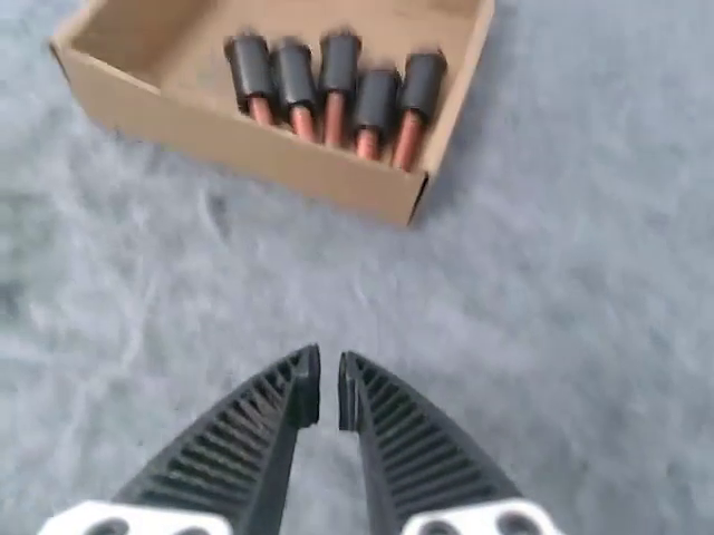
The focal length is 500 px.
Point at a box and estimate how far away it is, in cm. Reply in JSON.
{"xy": [244, 156], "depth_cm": 20.7}
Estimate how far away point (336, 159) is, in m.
0.19
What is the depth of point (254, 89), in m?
0.22
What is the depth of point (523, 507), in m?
0.07
